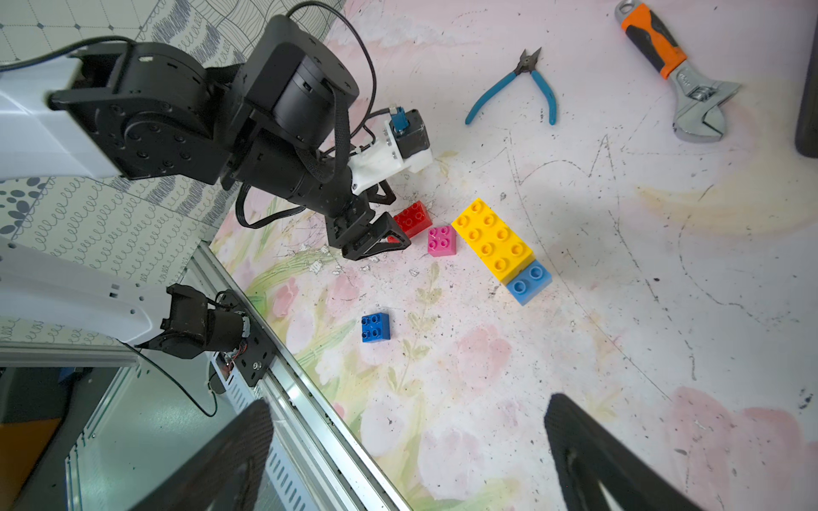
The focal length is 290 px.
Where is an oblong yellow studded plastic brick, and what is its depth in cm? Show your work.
Position in the image: (504, 252)
Opposite edges: (462, 212), (521, 270)
Span in pixels = √((521 − 462)² + (270 − 212)²) = 83 px
Real span ≈ 6.6 cm
Depth = focal length × real span ÷ span in pixels = 290 × 6.6 ÷ 83 = 23.1 cm
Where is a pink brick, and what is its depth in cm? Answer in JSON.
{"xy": [441, 235], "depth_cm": 36.2}
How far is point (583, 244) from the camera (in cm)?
30.0
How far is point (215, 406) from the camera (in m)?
0.496
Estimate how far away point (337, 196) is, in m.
0.293
